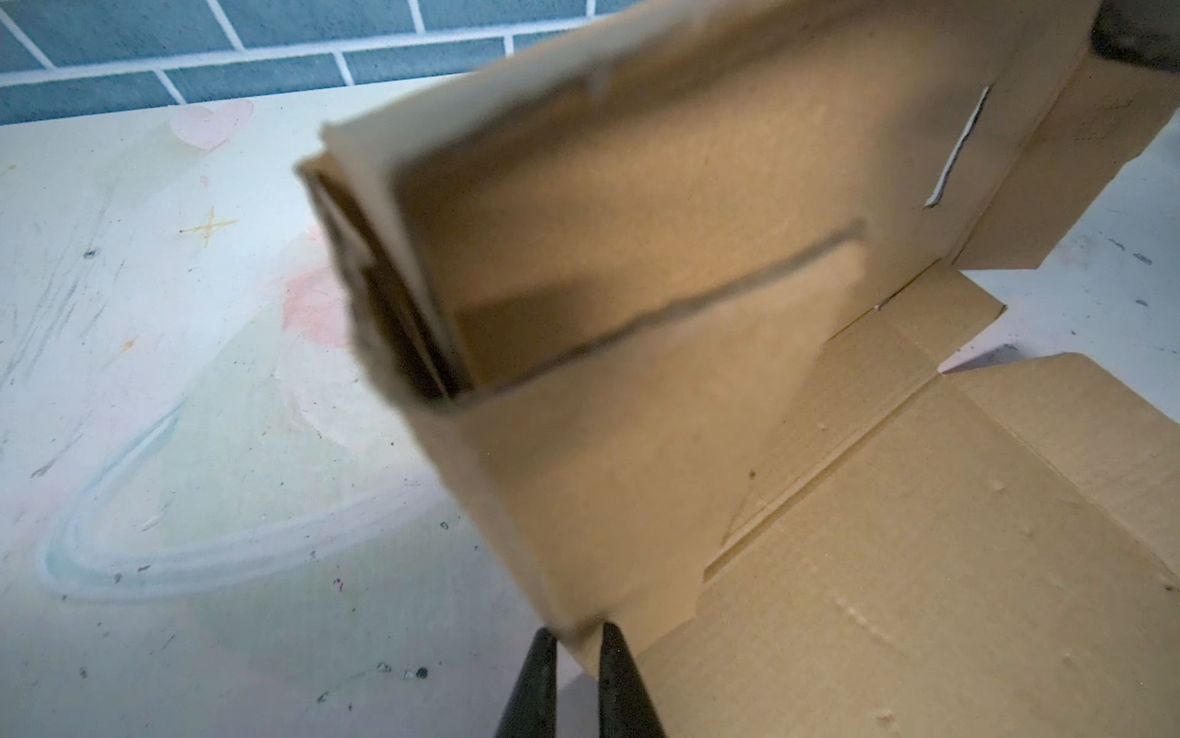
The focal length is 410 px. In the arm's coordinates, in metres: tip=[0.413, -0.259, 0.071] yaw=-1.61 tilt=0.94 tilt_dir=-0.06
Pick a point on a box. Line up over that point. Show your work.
Box: at (784, 503)
Spot straight below the gripper: (564, 639)
Gap right in the image ≈ 0.088 m
Gap up in the image ≈ 0.043 m
Image right, in the arm's axes = (cos(yaw), sin(yaw)) = (cos(-1.61), sin(-1.61)) = (-0.039, -0.999)
Image up, in the arm's axes = (-sin(yaw), cos(yaw)) = (0.999, -0.039)
Move = gap right × image right + gap up × image up = 0.088 × (-0.039, -0.999) + 0.043 × (0.999, -0.039) = (0.040, -0.090) m
New position = tip + move = (0.413, -0.259) + (0.040, -0.090) = (0.453, -0.349) m
Distance to move = √(0.040² + (-0.090)²) = 0.098 m
Lined up before moving (within 0.02 m)? 0.098 ≥ 0.02, so no
